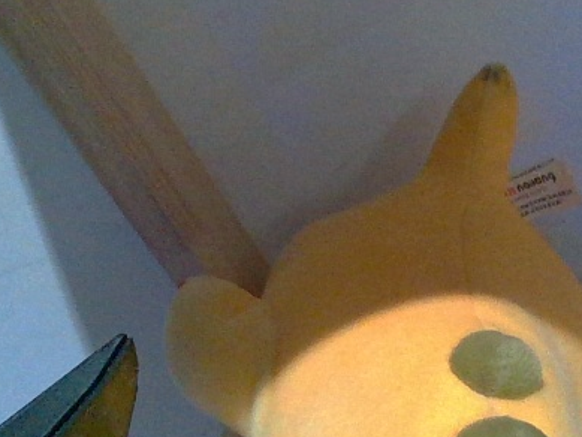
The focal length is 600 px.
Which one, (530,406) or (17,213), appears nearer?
(530,406)

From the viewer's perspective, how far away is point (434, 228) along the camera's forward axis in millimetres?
165

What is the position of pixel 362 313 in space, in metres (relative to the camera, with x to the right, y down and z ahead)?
(0.018, 0.024, 0.148)

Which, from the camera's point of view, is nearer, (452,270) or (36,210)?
(452,270)

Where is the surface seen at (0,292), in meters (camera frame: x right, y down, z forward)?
(-0.171, 0.044, 0.360)

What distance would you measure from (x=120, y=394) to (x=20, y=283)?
11.40 inches

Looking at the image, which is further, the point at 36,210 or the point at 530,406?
the point at 36,210

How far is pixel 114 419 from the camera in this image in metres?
0.095

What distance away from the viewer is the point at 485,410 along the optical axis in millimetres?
109

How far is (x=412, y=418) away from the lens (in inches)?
4.54

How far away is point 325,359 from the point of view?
144mm

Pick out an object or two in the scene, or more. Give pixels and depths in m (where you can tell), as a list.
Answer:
- orange-yellow plush toy [403,355]: 0.130 m
- slanting wooden rail [75,84]
- sewn-in label [540,187]

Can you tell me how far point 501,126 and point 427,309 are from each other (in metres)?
0.081

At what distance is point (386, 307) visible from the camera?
0.477 ft

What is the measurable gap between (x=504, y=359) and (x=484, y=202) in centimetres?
6.6

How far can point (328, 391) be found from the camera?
13.5 centimetres

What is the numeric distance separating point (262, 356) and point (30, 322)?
0.257 m

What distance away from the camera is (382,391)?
0.125 meters
